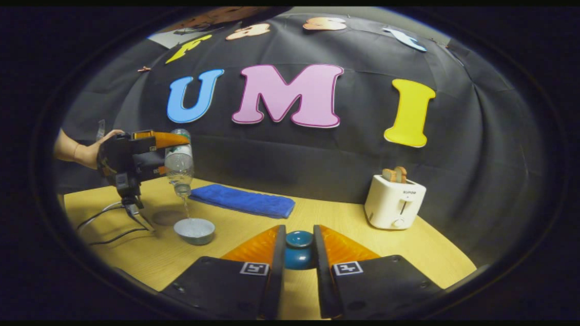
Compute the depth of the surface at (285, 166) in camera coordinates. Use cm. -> 55.3 cm.
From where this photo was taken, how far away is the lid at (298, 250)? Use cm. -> 10.7 cm.
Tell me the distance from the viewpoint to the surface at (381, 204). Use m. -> 0.335 m.
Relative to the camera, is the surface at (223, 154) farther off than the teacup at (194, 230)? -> Yes.
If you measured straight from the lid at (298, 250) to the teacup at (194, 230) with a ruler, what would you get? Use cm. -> 24.4 cm.
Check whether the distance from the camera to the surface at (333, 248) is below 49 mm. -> No.
